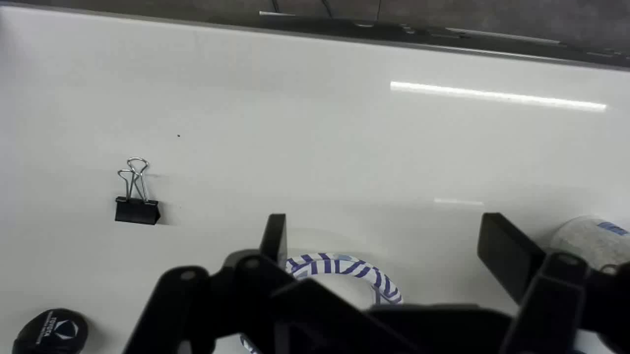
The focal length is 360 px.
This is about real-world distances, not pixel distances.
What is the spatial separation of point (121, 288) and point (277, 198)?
182mm

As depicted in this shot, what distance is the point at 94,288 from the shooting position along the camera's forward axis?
35.0 centimetres

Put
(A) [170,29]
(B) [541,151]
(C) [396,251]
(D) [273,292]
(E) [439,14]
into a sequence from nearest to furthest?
(D) [273,292] → (A) [170,29] → (B) [541,151] → (C) [396,251] → (E) [439,14]

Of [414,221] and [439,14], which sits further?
[439,14]

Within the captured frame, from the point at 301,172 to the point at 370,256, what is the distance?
0.111 m

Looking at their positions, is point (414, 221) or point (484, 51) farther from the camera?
point (414, 221)

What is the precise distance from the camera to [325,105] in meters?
0.282

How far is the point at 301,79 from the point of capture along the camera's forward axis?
274 mm

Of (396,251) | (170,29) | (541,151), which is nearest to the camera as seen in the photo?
(170,29)

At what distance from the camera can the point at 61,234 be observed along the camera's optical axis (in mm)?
323

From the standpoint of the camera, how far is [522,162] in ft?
1.014

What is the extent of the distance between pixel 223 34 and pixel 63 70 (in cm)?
12.2

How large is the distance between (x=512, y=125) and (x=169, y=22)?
0.275 metres

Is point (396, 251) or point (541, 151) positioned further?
point (396, 251)

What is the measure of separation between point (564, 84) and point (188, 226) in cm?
33.2

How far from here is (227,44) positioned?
0.857 ft

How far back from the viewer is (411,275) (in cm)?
35.8

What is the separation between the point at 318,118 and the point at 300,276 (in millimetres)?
128

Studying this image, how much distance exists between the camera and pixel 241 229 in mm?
327

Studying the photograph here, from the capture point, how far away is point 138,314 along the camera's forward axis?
0.365 metres

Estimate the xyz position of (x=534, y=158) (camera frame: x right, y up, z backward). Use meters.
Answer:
(0.185, 0.018, -0.307)

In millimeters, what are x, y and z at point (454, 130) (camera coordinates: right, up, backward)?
(112, 40, -294)

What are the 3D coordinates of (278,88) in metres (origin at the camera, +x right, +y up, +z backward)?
(-0.029, 0.070, -0.276)
